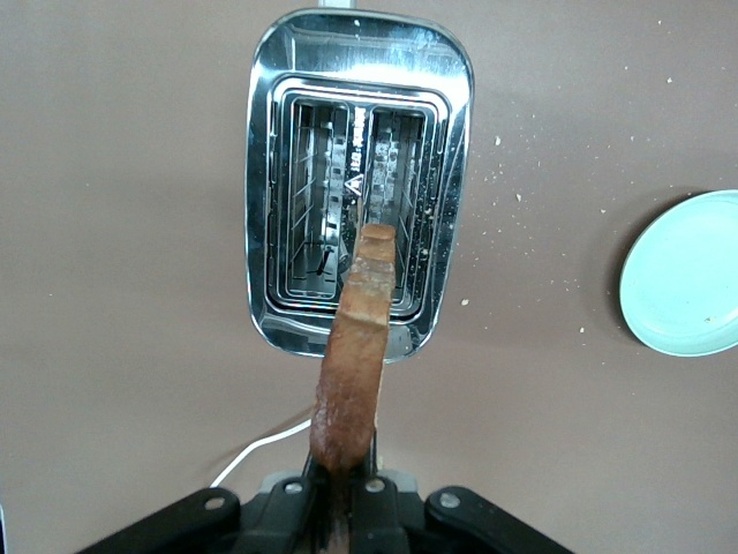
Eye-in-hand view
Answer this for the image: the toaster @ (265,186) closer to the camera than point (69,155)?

yes

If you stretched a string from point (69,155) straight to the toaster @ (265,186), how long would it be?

12.4 in

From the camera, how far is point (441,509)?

4.2 in

